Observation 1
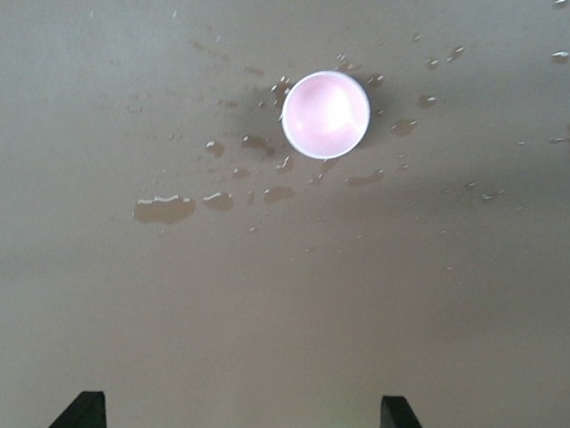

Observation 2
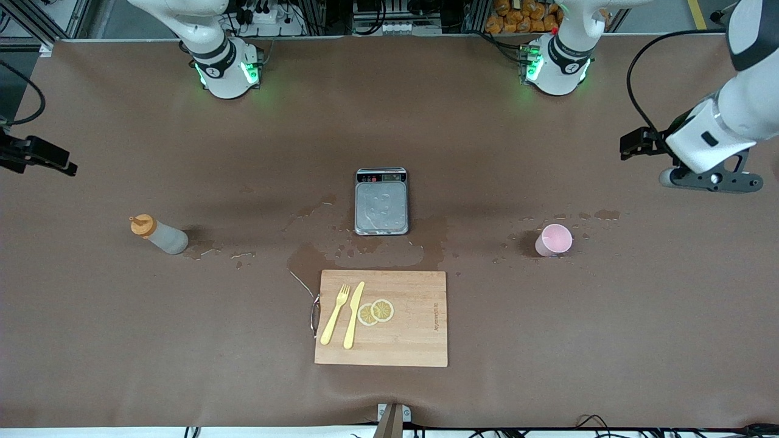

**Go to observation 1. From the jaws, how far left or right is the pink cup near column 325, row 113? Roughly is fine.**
6 centimetres right

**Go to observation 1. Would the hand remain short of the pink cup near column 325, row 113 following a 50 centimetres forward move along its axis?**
no

